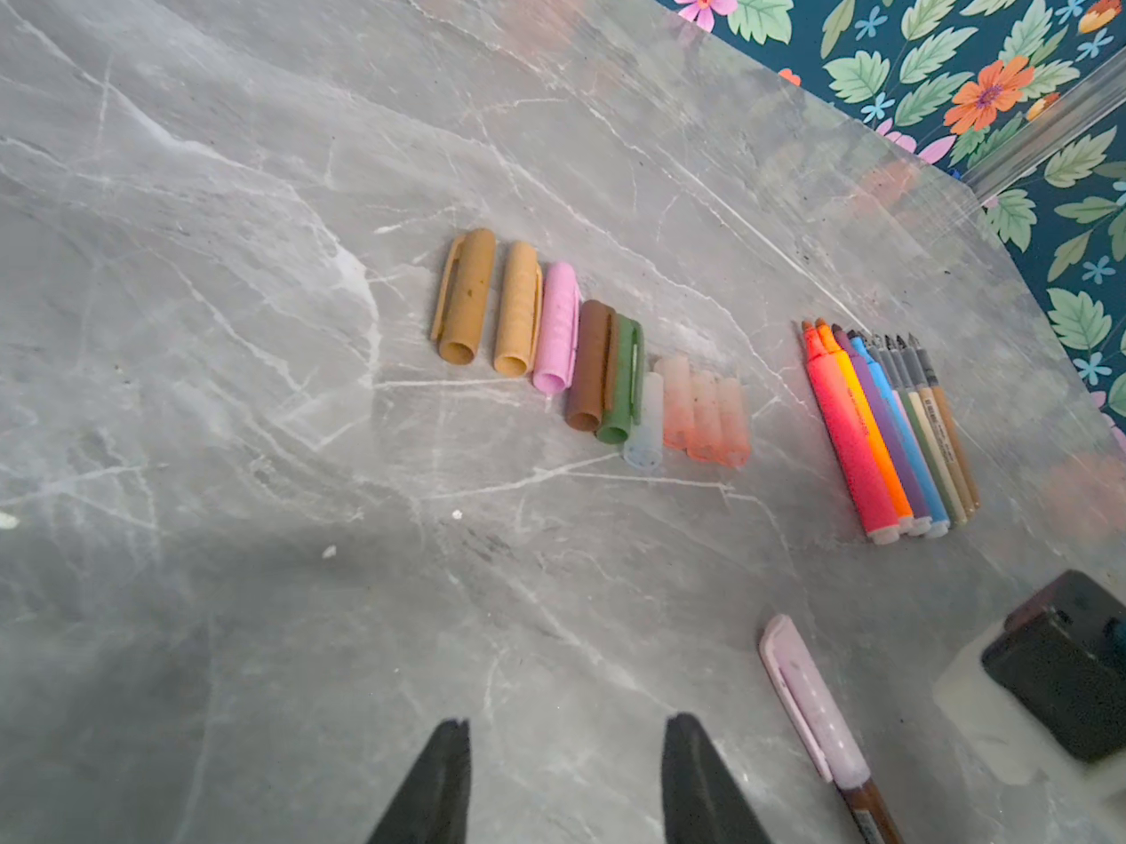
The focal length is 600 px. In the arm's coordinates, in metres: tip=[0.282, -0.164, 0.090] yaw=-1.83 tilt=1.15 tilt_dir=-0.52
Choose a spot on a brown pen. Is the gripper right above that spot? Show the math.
Brown pen: at (885, 840)
Spot straight below the gripper: (407, 799)
Gap right in the image ≈ 0.177 m
Gap up in the image ≈ -0.009 m
Image right, in the arm's axes = (cos(yaw), sin(yaw)) = (cos(-1.83), sin(-1.83)) = (-0.256, -0.967)
Image up, in the arm's axes = (-sin(yaw), cos(yaw)) = (0.967, -0.256)
Move = gap right * image right + gap up * image up = 0.177 * (-0.256, -0.967) + (-0.009) * (0.967, -0.256) = (-0.054, -0.169) m
New position = tip + move = (0.282, -0.164) + (-0.054, -0.169) = (0.228, -0.333) m
Distance to move = sqrt((-0.054)^2 + (-0.169)^2) = 0.177 m
Lined up (within 0.02 m)? 0.177 >= 0.02, so no
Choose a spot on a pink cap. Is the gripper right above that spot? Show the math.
Pink cap: at (810, 693)
Spot straight below the gripper: (407, 799)
Gap right in the image ≈ 0.149 m
Gap up in the image ≈ 0.034 m
Image right, in the arm's axes = (cos(yaw), sin(yaw)) = (cos(-1.83), sin(-1.83)) = (-0.256, -0.967)
Image up, in the arm's axes = (-sin(yaw), cos(yaw)) = (0.967, -0.256)
Move = gap right * image right + gap up * image up = 0.149 * (-0.256, -0.967) + 0.034 * (0.967, -0.256) = (-0.005, -0.153) m
New position = tip + move = (0.282, -0.164) + (-0.005, -0.153) = (0.277, -0.317) m
Distance to move = sqrt((-0.005)^2 + (-0.153)^2) = 0.153 m
Lined up (within 0.02 m)? 0.153 >= 0.02, so no
